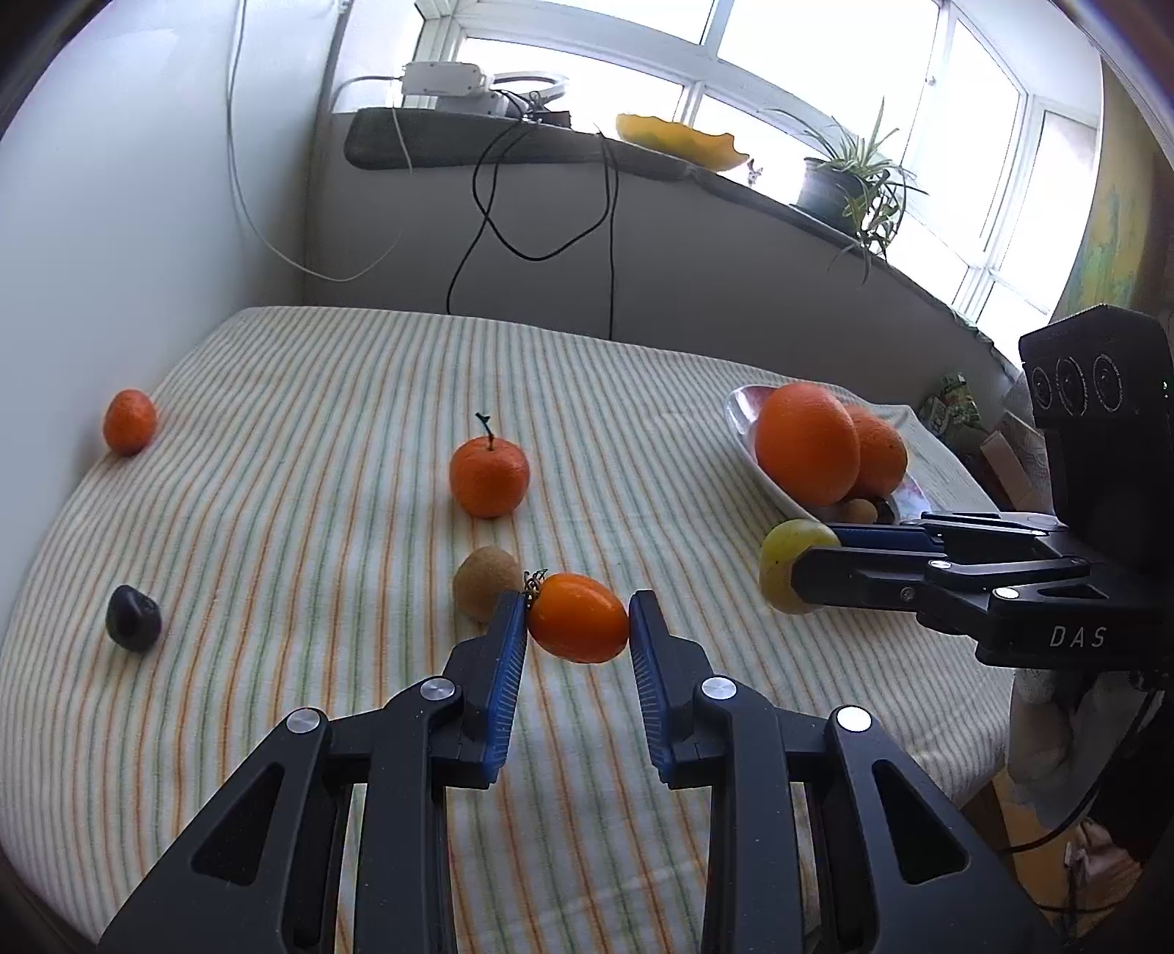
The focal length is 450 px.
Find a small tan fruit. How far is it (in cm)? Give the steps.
Pixel: (491, 571)
Edge pixels: (457, 608), (513, 556)
Size in the image = sqrt((513 - 457)^2 + (608 - 556)^2) = 76 px
Real size ≈ 2.7 cm
Distance = focal length * real size / size in the image = 450 * 2.7 / 76 = 16.0 cm
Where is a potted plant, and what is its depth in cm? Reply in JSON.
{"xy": [853, 190], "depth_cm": 45.7}
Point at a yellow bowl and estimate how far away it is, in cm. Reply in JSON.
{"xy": [715, 153], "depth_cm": 45.6}
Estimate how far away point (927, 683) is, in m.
0.175
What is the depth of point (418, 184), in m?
0.414
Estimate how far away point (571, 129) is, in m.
0.412
